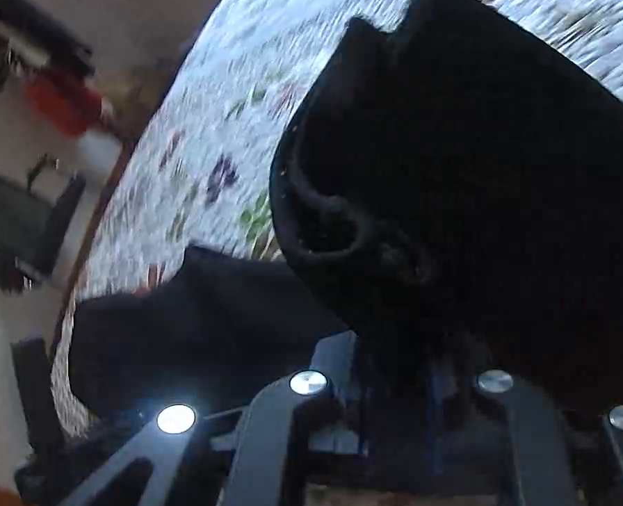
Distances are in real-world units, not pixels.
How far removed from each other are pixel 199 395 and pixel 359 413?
34.9cm

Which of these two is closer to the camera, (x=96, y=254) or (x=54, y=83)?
(x=96, y=254)

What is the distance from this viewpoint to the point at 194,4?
2.18m

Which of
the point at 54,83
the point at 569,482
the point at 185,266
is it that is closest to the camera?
the point at 569,482

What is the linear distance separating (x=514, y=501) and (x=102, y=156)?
2.60 meters

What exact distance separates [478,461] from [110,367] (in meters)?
0.52

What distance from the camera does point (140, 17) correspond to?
7.501 ft

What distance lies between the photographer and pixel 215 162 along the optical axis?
597 millimetres

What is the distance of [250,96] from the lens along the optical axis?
638 millimetres

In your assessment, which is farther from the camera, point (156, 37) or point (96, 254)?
point (156, 37)

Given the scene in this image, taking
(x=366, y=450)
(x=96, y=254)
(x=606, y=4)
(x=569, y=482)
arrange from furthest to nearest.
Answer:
(x=96, y=254) → (x=606, y=4) → (x=366, y=450) → (x=569, y=482)

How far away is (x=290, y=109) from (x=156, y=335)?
32.1cm

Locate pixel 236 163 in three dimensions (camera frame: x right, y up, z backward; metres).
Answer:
(-0.101, 0.115, -0.551)

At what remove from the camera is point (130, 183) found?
860mm

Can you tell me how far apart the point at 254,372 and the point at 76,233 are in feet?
6.56

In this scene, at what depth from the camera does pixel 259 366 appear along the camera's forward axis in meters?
0.35

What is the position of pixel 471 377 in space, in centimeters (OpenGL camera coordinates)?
(3.0, -2.5, -7.7)

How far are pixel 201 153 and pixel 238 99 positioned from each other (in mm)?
112

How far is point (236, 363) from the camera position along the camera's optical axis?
36.8 cm

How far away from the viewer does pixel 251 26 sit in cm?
89.0

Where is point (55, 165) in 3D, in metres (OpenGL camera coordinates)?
(-1.278, 0.366, -1.790)

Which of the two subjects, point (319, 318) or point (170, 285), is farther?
point (170, 285)

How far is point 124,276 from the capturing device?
2.102 feet
